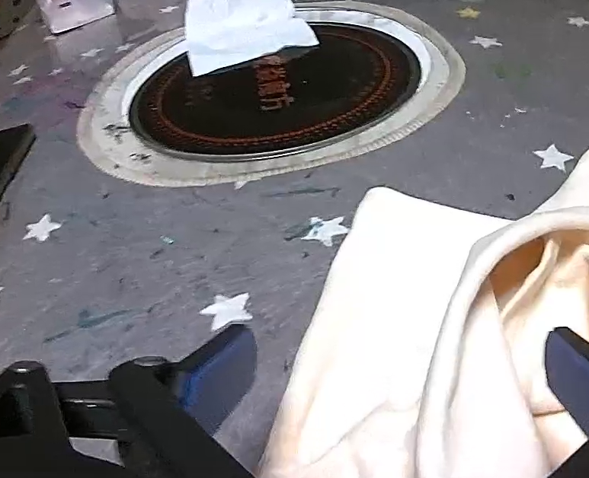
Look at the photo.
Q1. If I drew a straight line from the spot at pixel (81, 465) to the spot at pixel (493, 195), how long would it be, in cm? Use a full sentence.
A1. The spot at pixel (493, 195) lies at a distance from the spot at pixel (81, 465) of about 27 cm.

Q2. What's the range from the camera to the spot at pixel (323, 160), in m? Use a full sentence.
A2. From where the picture was taken, the spot at pixel (323, 160) is about 0.34 m away.

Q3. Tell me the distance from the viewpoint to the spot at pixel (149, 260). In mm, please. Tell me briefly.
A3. The spot at pixel (149, 260) sits 296 mm from the camera.

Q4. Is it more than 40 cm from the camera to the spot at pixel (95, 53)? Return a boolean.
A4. True

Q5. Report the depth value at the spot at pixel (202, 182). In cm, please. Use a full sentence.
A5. The spot at pixel (202, 182) appears at a camera distance of 34 cm.

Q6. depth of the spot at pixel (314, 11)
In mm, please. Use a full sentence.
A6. The camera is separated from the spot at pixel (314, 11) by 551 mm.

